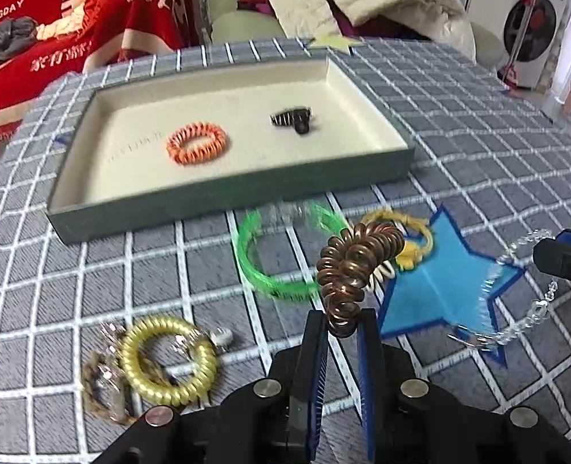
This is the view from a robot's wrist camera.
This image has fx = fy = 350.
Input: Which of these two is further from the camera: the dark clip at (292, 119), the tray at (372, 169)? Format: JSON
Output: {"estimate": "dark clip"}
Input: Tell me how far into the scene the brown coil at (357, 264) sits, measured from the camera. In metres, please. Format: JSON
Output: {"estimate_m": 0.128}
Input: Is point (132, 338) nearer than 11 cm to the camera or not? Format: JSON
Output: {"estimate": false}
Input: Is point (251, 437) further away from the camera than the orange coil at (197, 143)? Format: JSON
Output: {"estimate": false}
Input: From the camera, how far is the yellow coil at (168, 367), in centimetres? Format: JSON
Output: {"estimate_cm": 18.0}
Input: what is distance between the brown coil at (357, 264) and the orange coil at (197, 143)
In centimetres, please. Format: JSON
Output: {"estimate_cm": 23.3}
